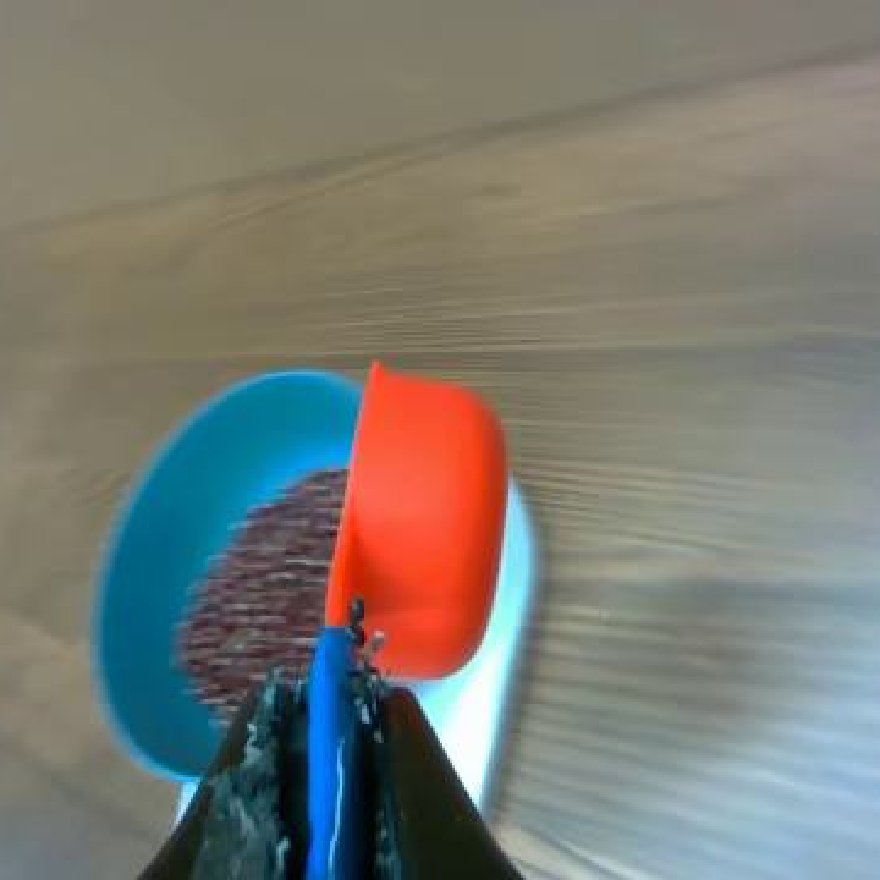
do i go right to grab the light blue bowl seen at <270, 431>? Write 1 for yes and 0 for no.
0
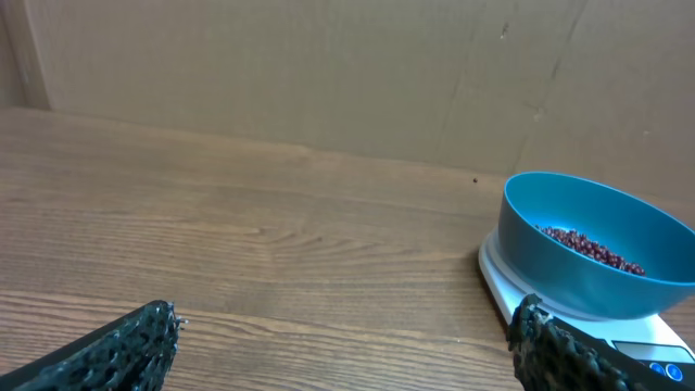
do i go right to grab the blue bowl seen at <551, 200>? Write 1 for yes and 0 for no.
1
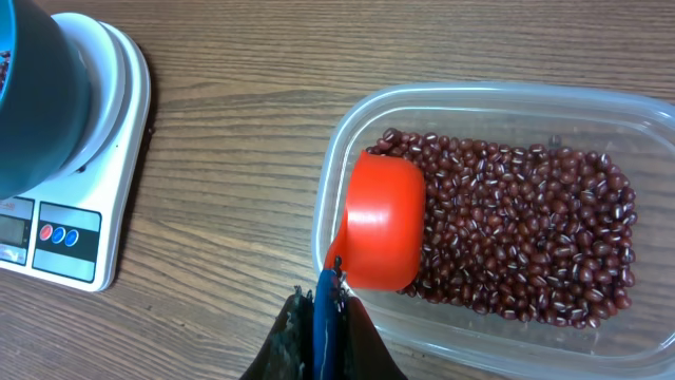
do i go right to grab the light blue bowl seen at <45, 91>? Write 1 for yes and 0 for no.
0
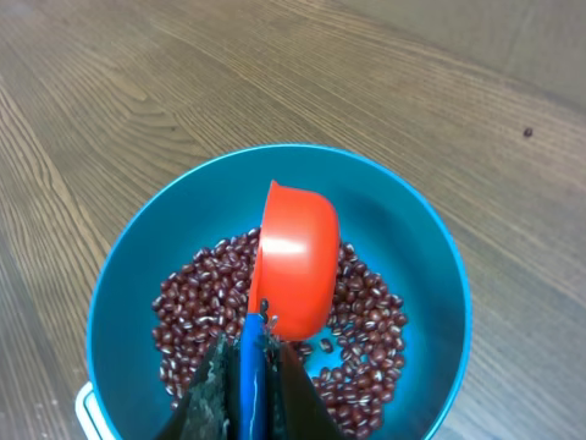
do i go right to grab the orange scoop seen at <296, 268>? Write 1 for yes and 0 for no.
1
